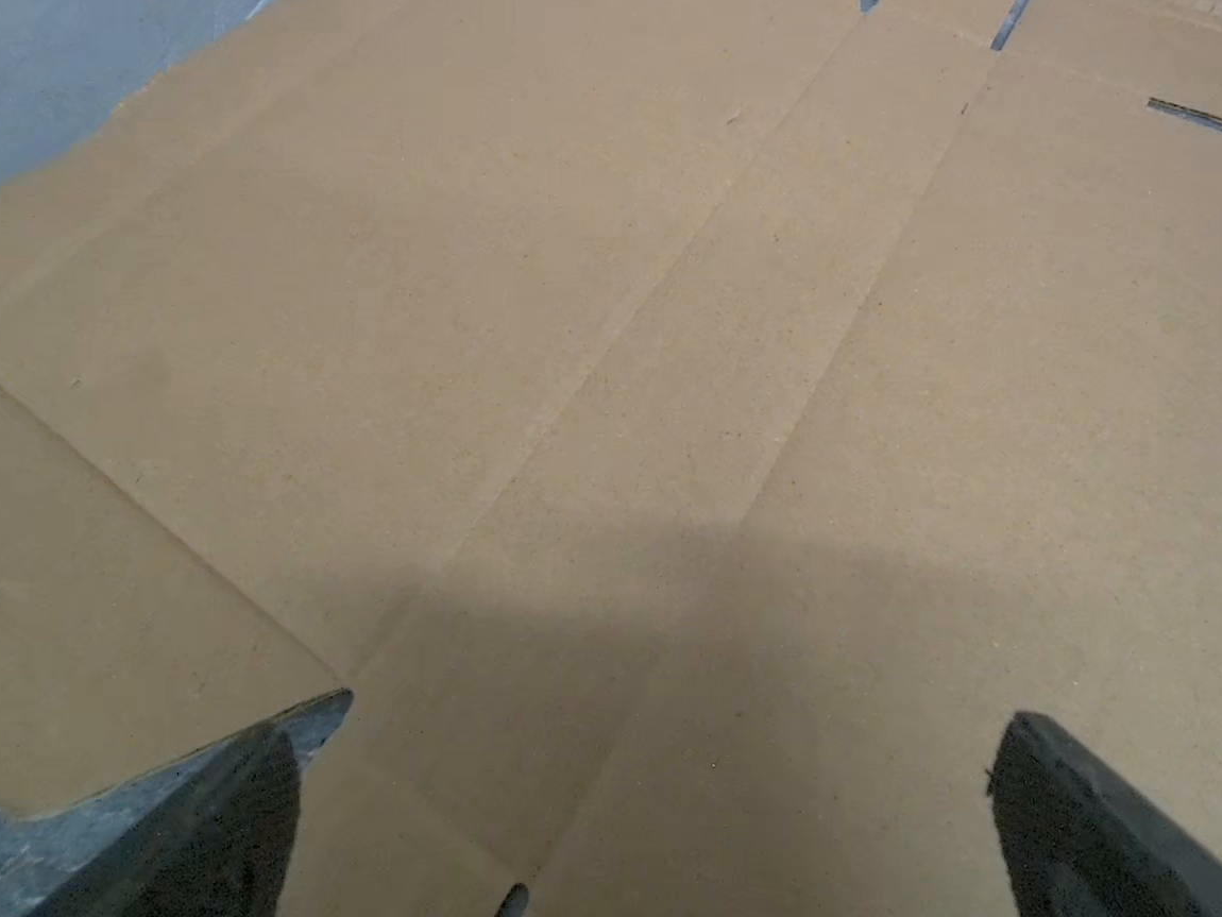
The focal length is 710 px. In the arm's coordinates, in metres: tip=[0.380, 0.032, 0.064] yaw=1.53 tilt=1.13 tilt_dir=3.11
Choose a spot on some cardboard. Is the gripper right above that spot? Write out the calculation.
Cardboard: at (757, 383)
Spot straight below the gripper: (647, 829)
Error right in the picture ≈ 0.030 m
Error up in the picture ≈ 0.092 m
Picture right, in the arm's axes = (cos(yaw), sin(yaw)) = (cos(1.53), sin(1.53)) = (0.041, 0.999)
Picture up, in the arm's axes = (-sin(yaw), cos(yaw)) = (-0.999, 0.041)
Move = error right · picture right + error up · picture up = 0.030 · (0.041, 0.999) + 0.092 · (-0.999, 0.041) = (-0.091, 0.034) m
Goal = tip + move = (0.380, 0.032) + (-0.091, 0.034) = (0.289, 0.066) m
Distance to move = √((-0.091)² + 0.034²) = 0.097 m
Lined up (within 0.02 m)? 0.097 ≥ 0.02, so no
